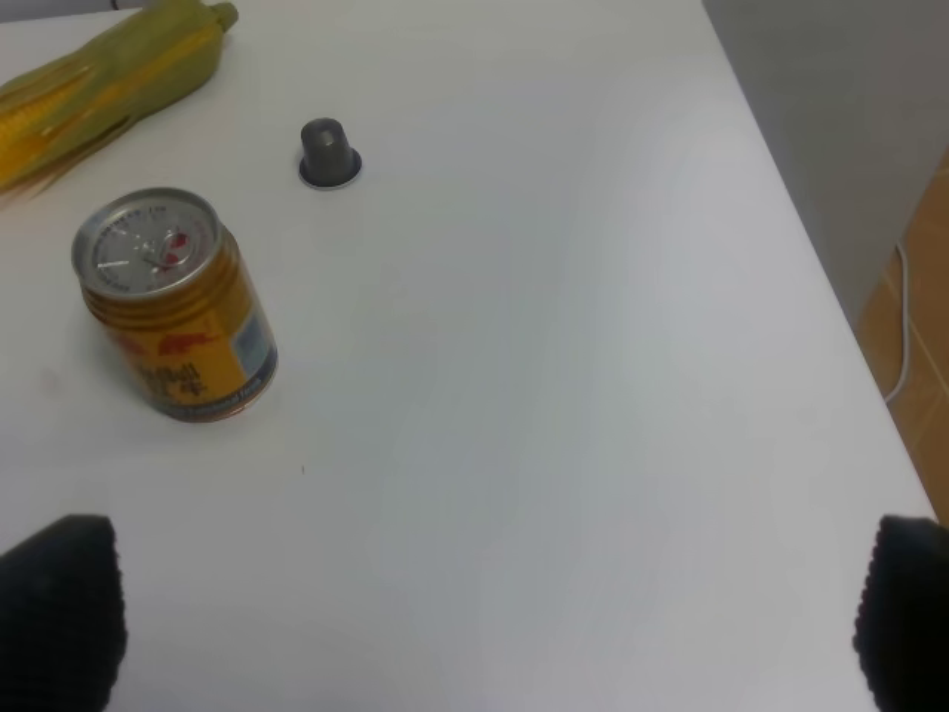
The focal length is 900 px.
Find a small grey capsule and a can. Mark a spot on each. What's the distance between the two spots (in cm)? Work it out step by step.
Small grey capsule: pixel (328, 155), depth ≈ 50.7 cm
Can: pixel (175, 306), depth ≈ 36.3 cm
Difference in the image plane ≈ 10.0 cm
Depth difference = 50.7 - 36.3 = 14.4 cm
Straight-line distance = sqrt(difference in the image plane^2 + depth difference^2) = sqrt(10.0^2 + 14.4^2) = 17.5 cm
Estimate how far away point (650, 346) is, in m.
0.450
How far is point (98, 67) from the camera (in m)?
0.524
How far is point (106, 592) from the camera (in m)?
0.114
